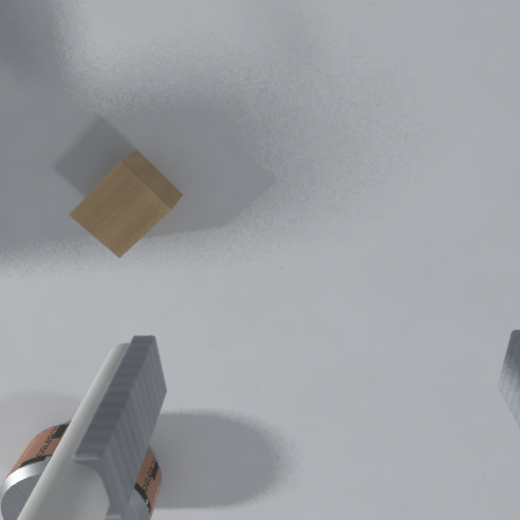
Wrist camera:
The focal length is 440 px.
TCP advance needed to reach point x=358, y=125:
101 mm
TCP advance needed to reach the block:
80 mm
TCP advance needed to reach point x=330, y=267:
98 mm
TCP advance needed to reach point x=32, y=80:
103 mm
alignment offset from the tool axis to the block:
81 mm to the left, then 14 mm up
